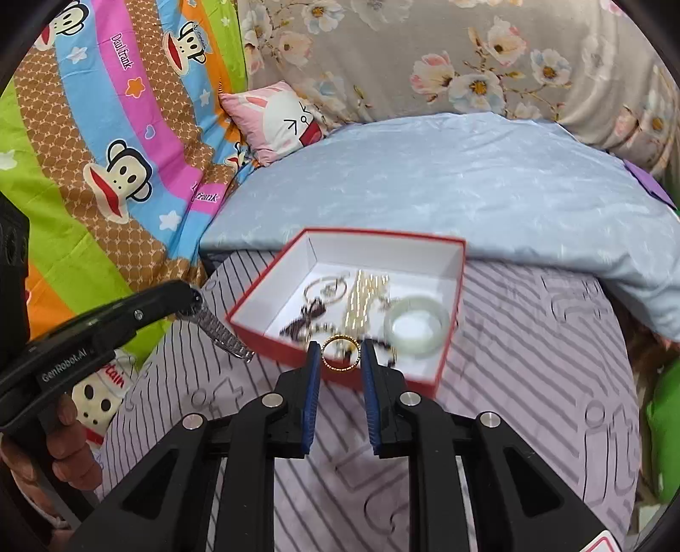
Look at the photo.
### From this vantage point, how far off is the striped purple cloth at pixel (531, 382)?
0.194 m

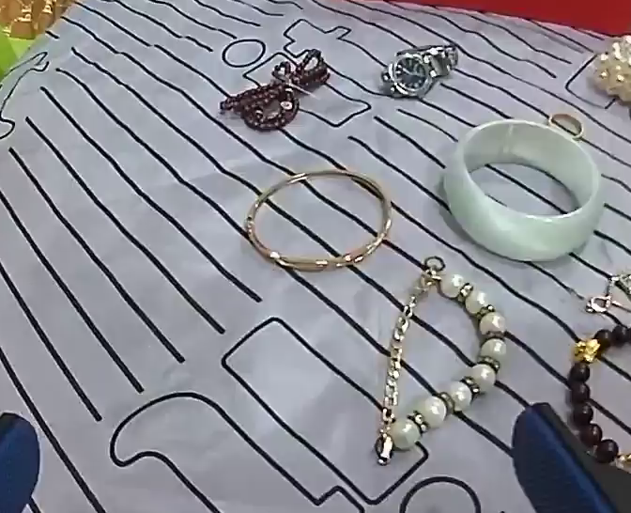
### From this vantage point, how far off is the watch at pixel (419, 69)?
0.305 m

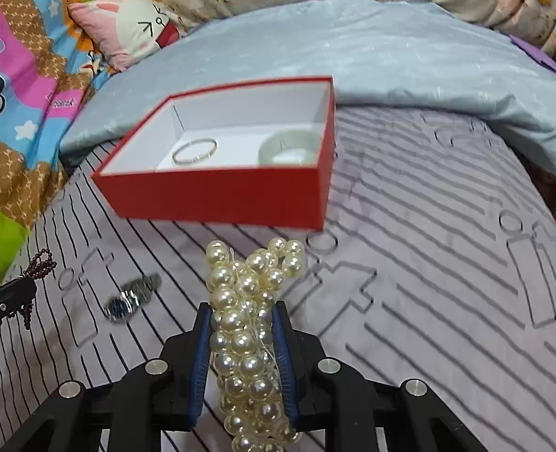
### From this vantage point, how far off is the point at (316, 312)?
0.192 m

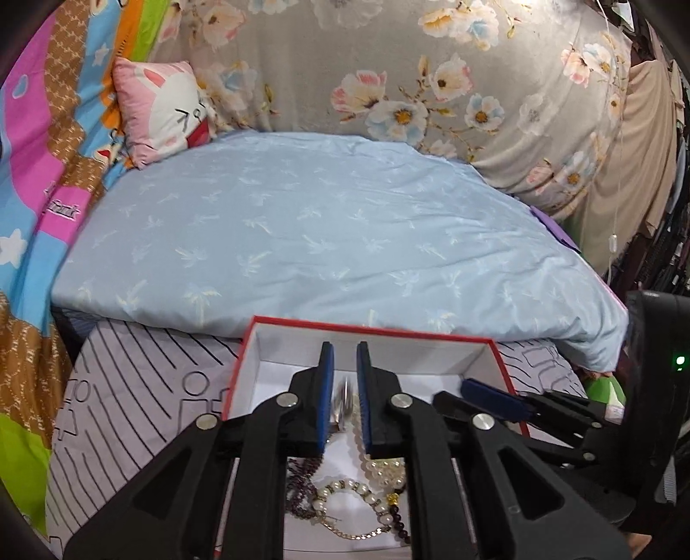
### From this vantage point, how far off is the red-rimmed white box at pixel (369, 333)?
0.221 m

